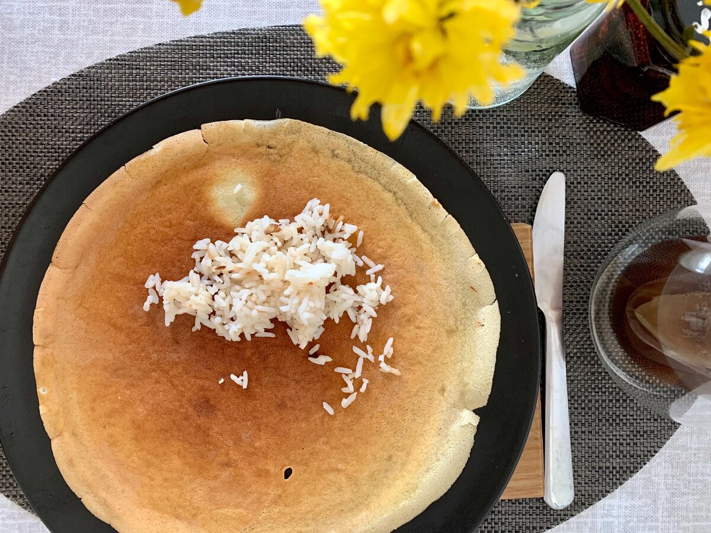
Prompt: How far is the wooden cutting board from me, looking through this camera in centimetres?
Response: 56.5 centimetres from the camera.

Prompt: Checking: how far is the knife handle from my camera right now in centimetres?
Response: About 56.3 centimetres from the camera.

Prompt: Estimate how far from the lens the cooked white rice at pixel (281, 287) is. Measure in centimetres.
Response: Roughly 52.0 centimetres.

Prompt: dist the butter knife at pixel (553, 337) to the knife handle at pixel (557, 418) in centimetres?
Response: Estimated: 5.1 centimetres.

Prompt: In this picture, how far from the camera is the butter knife in centimetres?
Response: Somewhere near 56.5 centimetres.

Prompt: Distance from the cooked white rice at pixel (281, 287) to the wooden cutting board at pixel (533, 446) in centimetres?
Response: approx 18.9 centimetres

Prompt: I want to know how far the point at (71, 178) is from the camera. Measure in centimetres.
Response: Around 53.5 centimetres.

